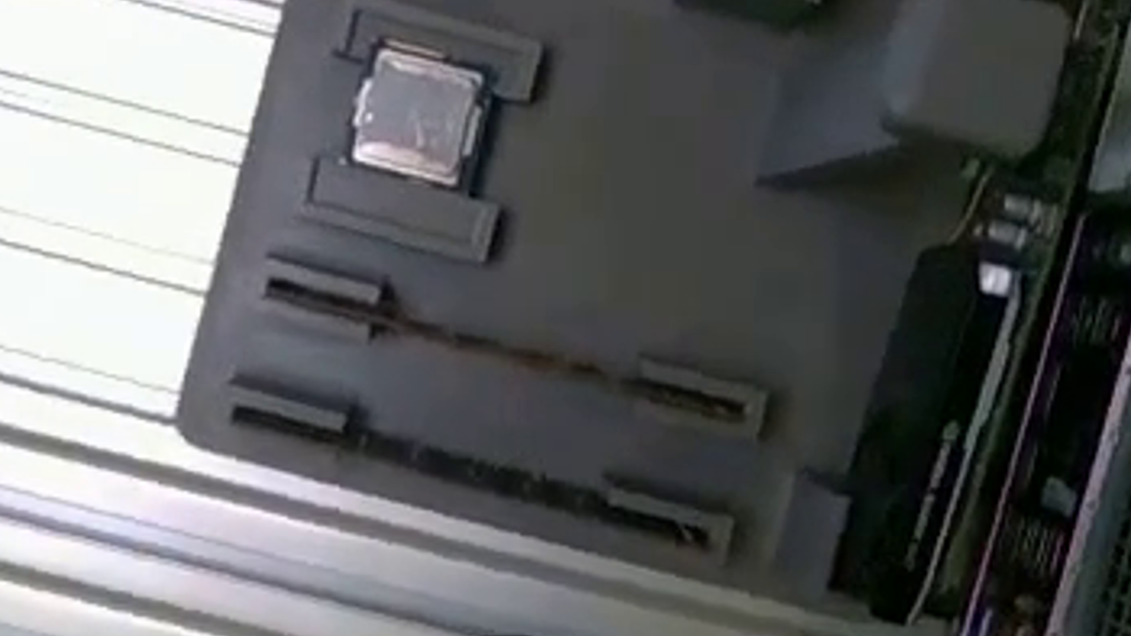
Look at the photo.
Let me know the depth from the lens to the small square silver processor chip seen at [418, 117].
35.3 cm
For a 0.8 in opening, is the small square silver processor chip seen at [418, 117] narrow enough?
No
